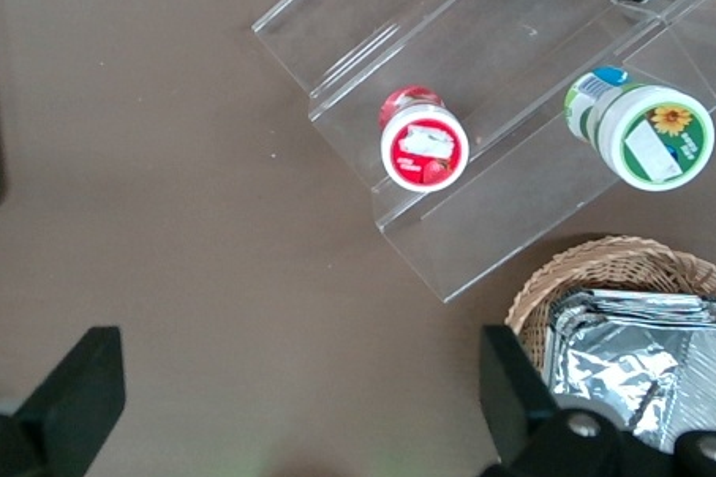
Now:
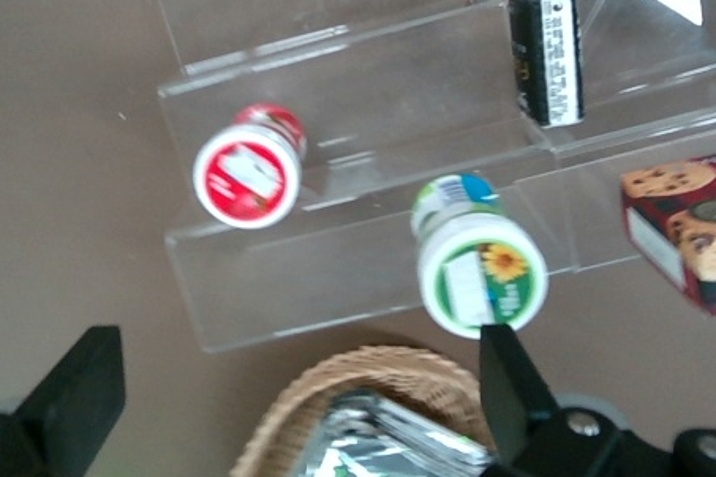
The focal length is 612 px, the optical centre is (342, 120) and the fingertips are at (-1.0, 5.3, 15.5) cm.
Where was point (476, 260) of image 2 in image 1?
[649, 126]
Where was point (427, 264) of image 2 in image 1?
[611, 146]
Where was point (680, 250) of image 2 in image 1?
out of view
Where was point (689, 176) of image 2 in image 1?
out of view
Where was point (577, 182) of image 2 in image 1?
[684, 35]
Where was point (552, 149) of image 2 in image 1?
[658, 16]
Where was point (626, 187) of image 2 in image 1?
out of view
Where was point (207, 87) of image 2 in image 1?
[347, 96]
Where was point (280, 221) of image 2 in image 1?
[464, 172]
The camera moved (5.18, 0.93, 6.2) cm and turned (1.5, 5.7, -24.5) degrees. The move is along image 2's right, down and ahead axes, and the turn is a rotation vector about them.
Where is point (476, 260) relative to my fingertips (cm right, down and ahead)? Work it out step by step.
In image 1: (649, 126)
Lens distortion: small
Without the rotation = (649, 126) rotated by (-1.5, -5.7, 24.5) degrees = (547, 250)
Shift in x = 547 − 476 = 71 px
Pixels from centre = 547 − 342 = 205 px
Depth = (focal length × move right − pixels from centre × move ahead) ÷ shift = (612 × 5.18 − 205 × 6.2) ÷ 71 = (3170.16 − 1271) ÷ 71 = 1899.16 ÷ 71 = 26.7 cm
Right of the camera = (x − centre x) × depth ÷ focal length = (476 − 342) × 26.7 ÷ 612 = 5.8 cm
Down from the camera = (y − centre y) × depth ÷ focal length = (260 − 120) × 26.7 ÷ 612 = 6.1 cm
From the fingertips = (right, down, depth) − fingertips = (5.8, 6.1, 26.7) − (-1.0, 5.3, 15.5) = (6.8, 0.8, 11.2) cm
Would closing now pinch that exact spot? no
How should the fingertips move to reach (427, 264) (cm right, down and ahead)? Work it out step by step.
In image 1: (611, 146)
Lens distortion: small
Without the rotation = (611, 146) rotated by (-1.5, -5.7, 24.5) degrees = (507, 254)
Shift in x = 507 − 427 = 80 px
Pixels from centre = 507 − 342 = 165 px
Depth = (focal length × move right − pixels from centre × move ahead) ÷ shift = (612 × 5.18 − 165 × 6.2) ÷ 80 = (3170.16 − 1023) ÷ 80 = 2147.16 ÷ 80 = 26.8 cm
Right of the camera = (x − centre x) × depth ÷ focal length = (427 − 342) × 26.8 ÷ 612 = 3.7 cm
Down from the camera = (y − centre y) × depth ÷ focal length = (264 − 120) × 26.8 ÷ 612 = 6.3 cm
From the fingertips = (right, down, depth) − fingertips = (3.7, 6.3, 26.8) − (-1.0, 5.3, 15.5) = (4.7, 1.0, 11.3) cm
Would closing now pinch that exact spot? no
